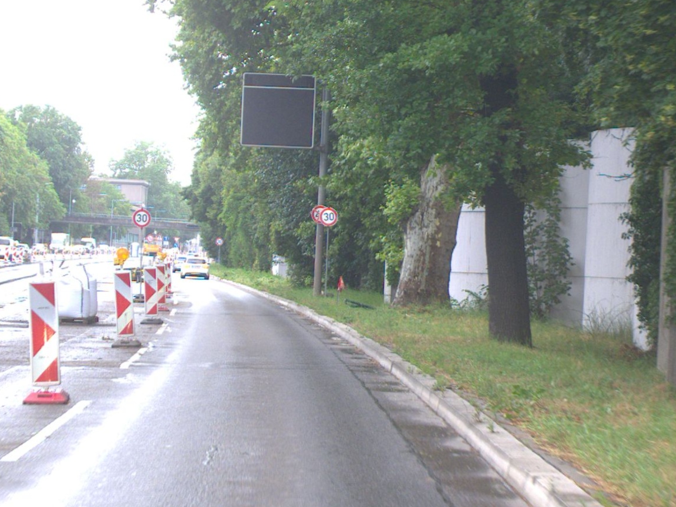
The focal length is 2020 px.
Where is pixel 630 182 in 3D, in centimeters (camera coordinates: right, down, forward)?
(591, -142, 4078)

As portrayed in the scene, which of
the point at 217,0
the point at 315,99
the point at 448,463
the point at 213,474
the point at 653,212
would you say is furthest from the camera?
the point at 315,99

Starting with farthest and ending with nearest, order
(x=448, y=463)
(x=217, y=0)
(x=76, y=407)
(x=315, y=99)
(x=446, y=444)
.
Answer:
(x=315, y=99)
(x=217, y=0)
(x=76, y=407)
(x=446, y=444)
(x=448, y=463)

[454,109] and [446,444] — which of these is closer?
[446,444]

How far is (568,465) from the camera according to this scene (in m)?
13.5

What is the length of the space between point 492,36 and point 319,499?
18734mm

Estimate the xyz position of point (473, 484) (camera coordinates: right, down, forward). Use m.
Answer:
(0.91, 1.53, 13.42)

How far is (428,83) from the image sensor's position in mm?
30826

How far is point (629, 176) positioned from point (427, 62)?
11478 millimetres

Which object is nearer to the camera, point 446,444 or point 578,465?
point 578,465

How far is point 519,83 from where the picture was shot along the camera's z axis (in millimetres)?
31923

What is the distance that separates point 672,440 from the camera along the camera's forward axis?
49.7ft

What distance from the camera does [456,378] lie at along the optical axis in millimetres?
21525

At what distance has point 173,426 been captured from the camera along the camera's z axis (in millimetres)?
17610

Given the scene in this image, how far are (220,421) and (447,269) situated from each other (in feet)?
88.4

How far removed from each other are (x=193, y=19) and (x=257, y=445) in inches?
2005

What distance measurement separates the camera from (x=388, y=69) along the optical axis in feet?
101

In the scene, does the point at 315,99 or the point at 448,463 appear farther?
the point at 315,99

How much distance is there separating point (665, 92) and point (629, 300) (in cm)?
2017

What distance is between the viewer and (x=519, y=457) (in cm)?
1415

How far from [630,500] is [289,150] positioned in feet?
205

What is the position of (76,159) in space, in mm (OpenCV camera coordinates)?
(-2681, -958, 20648)

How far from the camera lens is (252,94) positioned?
238 feet
